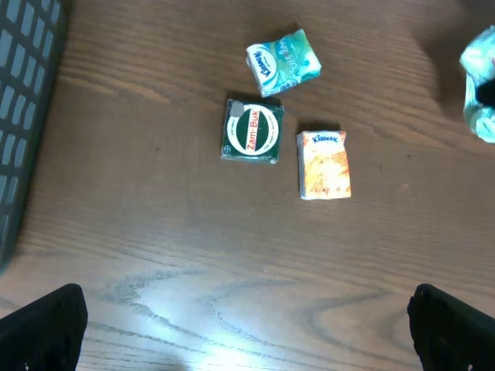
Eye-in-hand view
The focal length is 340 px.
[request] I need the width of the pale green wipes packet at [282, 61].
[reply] Around 6.9 cm
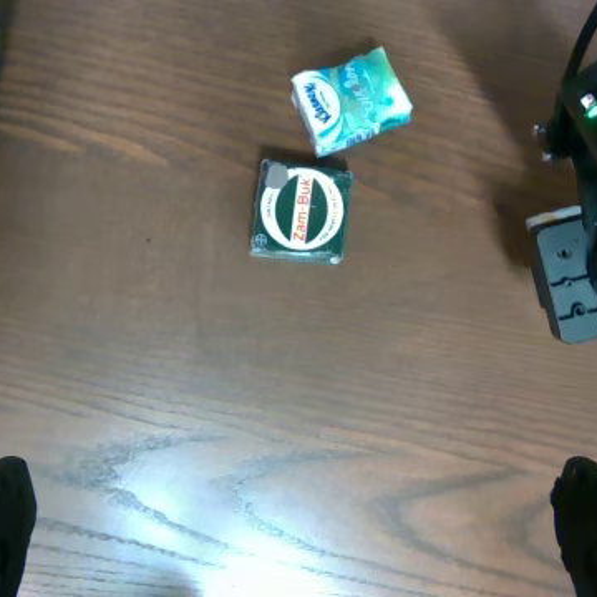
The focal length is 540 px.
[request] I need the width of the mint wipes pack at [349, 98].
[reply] Around 6.9 cm
